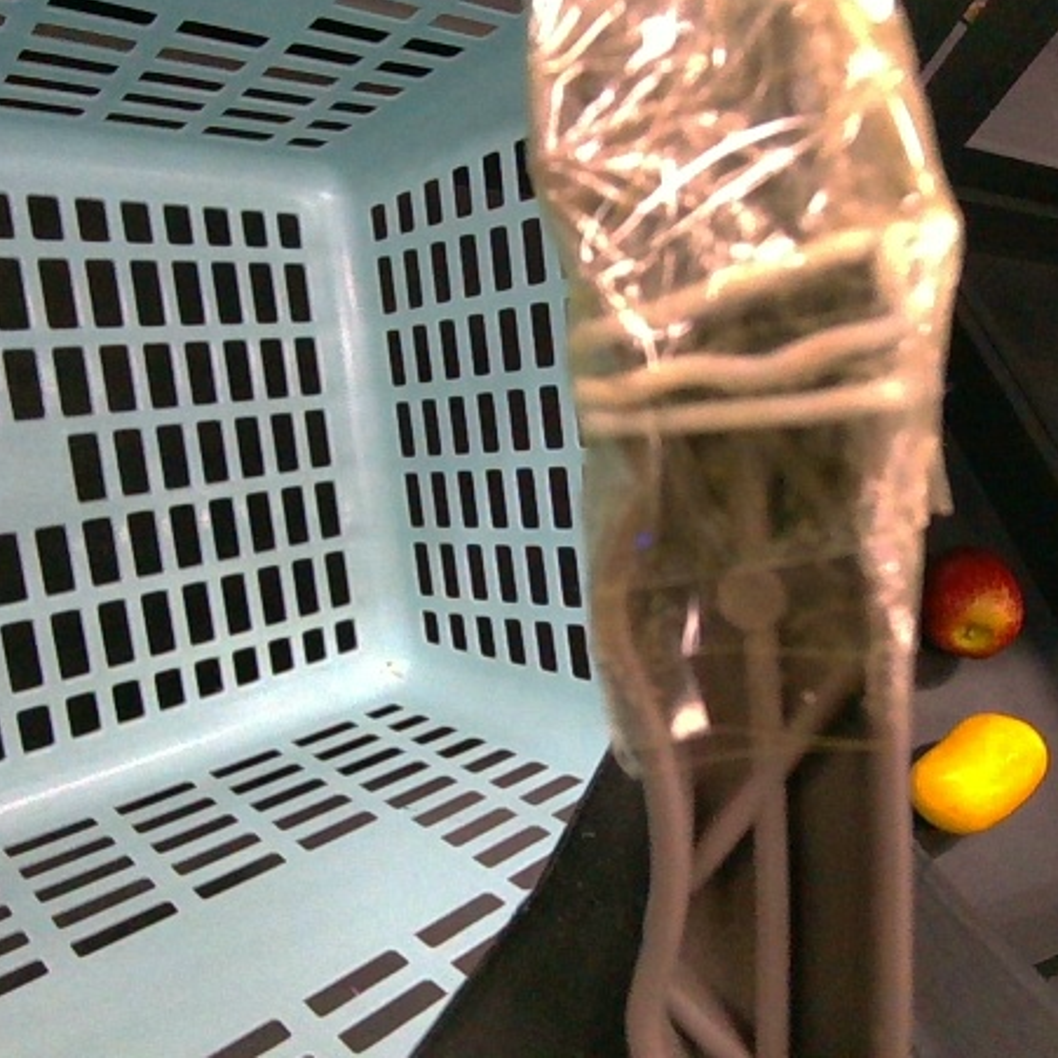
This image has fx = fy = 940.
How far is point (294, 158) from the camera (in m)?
0.326
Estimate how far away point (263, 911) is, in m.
0.247
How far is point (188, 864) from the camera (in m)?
0.264
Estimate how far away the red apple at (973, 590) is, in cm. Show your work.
Physical size ≈ 8.8 cm
Opposite edges: (973, 547), (973, 658)
Apparent size = 658 − 547 = 111 px
Distance = focal length × physical size / apparent size = 940 × 8.8 / 111 = 74.5 cm
